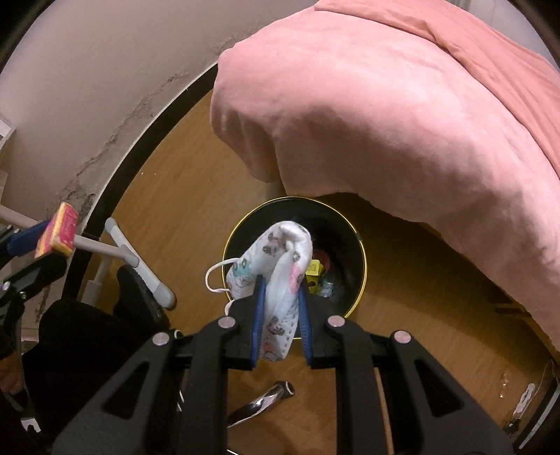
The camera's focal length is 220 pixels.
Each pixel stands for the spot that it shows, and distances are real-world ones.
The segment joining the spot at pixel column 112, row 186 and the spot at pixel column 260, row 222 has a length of 0.760 metres.
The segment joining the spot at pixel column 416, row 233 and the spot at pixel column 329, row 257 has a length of 0.286 metres.
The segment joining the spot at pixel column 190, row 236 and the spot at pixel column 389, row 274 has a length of 0.613 metres.
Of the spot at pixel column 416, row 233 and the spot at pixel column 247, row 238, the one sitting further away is the spot at pixel column 416, row 233.
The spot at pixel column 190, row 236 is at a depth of 0.655 metres.
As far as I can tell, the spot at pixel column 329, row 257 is 0.510 metres from the camera.
